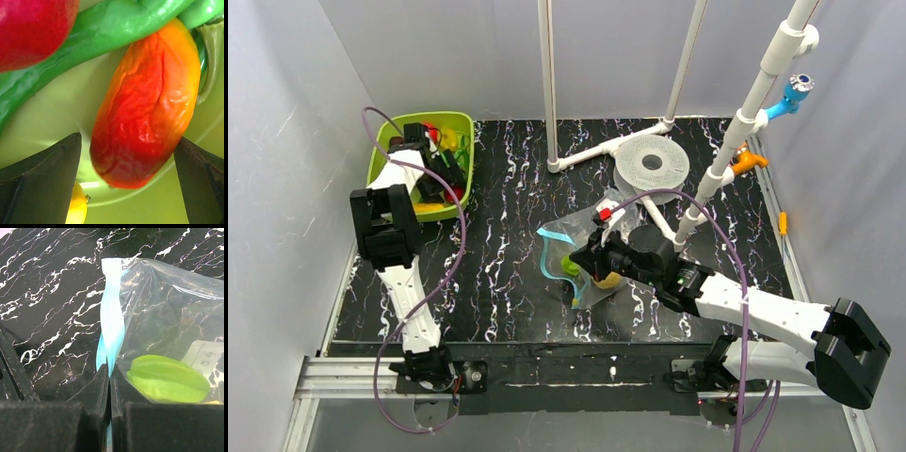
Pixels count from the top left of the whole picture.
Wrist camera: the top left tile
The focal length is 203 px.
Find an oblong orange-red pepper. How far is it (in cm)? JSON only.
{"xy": [144, 107], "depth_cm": 10.1}
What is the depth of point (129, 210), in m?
0.167
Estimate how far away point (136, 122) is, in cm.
10.5
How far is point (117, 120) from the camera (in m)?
0.107
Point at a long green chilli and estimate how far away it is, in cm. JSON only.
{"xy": [47, 66], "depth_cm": 9.9}
